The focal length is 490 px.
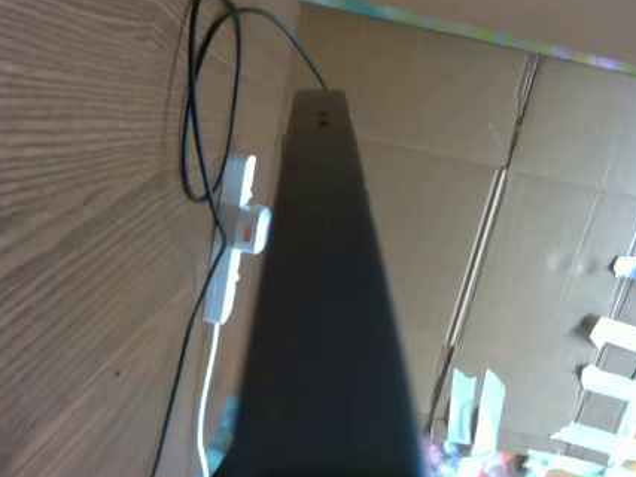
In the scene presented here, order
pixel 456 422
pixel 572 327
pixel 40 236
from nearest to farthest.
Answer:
pixel 40 236 → pixel 572 327 → pixel 456 422

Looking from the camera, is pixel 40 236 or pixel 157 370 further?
pixel 157 370

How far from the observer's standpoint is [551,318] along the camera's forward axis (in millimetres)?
1002

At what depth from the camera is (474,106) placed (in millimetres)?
902

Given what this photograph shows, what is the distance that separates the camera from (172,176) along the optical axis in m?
0.366

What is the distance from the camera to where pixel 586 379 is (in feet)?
3.394

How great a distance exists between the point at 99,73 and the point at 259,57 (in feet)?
1.299

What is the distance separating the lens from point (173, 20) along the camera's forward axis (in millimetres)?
309

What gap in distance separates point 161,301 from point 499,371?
852 mm

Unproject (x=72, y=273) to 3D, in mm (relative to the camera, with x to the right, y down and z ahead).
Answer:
(-125, 18, 246)

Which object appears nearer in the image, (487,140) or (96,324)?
(96,324)

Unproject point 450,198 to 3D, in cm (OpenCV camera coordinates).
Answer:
(26.0, -7.8, 94.9)

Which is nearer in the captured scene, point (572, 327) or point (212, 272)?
point (212, 272)

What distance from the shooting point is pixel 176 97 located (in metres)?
0.342

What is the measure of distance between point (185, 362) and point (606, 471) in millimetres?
1054

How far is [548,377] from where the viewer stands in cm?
103.7

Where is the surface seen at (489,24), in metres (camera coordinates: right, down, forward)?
(0.279, -0.349, 0.781)

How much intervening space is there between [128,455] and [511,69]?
858 millimetres

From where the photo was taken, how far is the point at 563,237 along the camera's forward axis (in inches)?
37.70

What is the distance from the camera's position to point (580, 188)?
3.057 ft

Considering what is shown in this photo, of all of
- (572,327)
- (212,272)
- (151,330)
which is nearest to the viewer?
(151,330)

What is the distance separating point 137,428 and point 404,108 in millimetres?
716

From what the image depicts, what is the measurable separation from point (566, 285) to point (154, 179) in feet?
2.985
